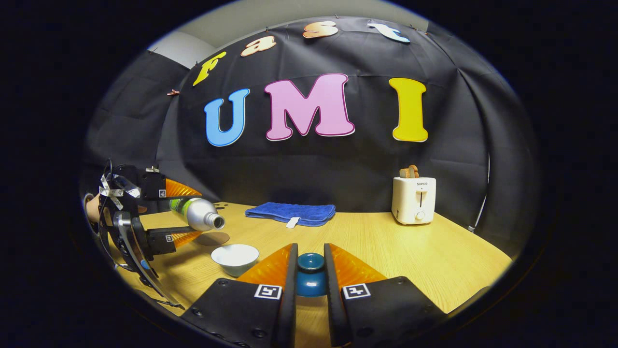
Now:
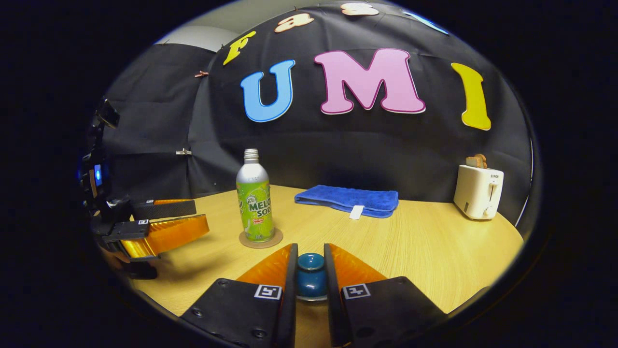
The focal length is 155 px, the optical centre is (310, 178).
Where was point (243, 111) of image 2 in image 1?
[205, 135]
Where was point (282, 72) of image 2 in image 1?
[238, 100]
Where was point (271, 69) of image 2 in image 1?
[230, 97]
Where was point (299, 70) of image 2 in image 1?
[252, 98]
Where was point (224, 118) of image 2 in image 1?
[189, 140]
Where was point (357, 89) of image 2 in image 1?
[295, 117]
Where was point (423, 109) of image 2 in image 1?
[352, 131]
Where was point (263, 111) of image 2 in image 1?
[221, 137]
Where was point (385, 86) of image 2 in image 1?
[319, 112]
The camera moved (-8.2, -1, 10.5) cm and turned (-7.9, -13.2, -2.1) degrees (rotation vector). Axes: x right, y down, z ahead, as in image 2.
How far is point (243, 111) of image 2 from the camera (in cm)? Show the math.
Match in image 1: (205, 135)
Lens distortion: too large to triangulate
Depth by eye ≈ 76.8 cm
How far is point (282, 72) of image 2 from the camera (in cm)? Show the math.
Match in image 1: (238, 100)
Lens distortion: too large to triangulate
Depth by eye ≈ 57.3 cm
